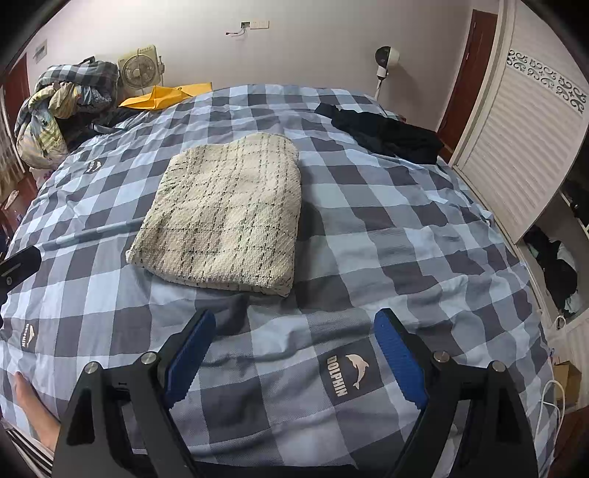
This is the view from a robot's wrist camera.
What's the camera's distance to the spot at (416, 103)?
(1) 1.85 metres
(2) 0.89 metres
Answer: (1) 1.85 metres
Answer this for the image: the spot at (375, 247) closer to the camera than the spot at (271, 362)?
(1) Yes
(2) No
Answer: (2) No
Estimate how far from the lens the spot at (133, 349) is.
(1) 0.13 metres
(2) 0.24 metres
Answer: (2) 0.24 metres
